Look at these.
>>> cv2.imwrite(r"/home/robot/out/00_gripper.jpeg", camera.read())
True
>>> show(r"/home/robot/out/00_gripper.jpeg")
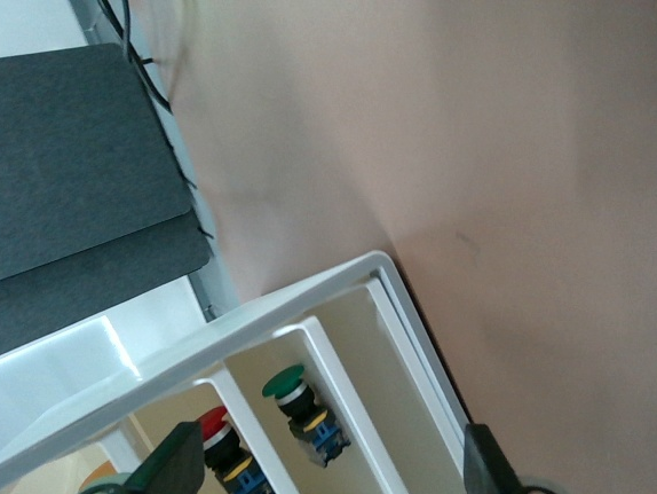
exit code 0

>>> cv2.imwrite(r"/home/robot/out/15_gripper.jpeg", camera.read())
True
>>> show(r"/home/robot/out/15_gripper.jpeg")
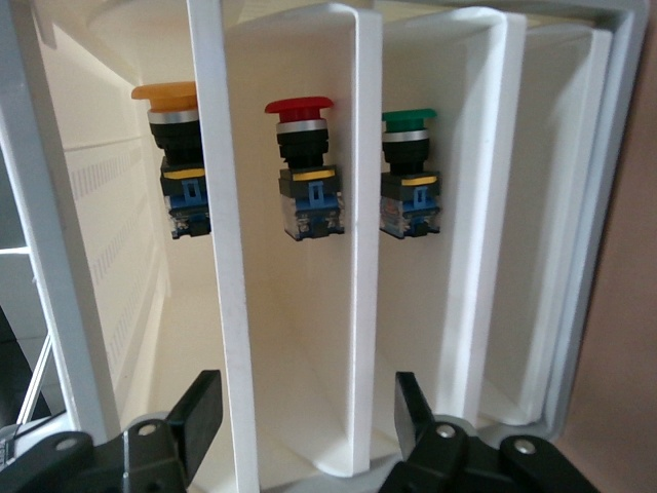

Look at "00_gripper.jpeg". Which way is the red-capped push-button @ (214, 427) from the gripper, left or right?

I'd say left.

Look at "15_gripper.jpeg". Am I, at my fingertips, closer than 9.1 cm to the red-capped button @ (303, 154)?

Nope.

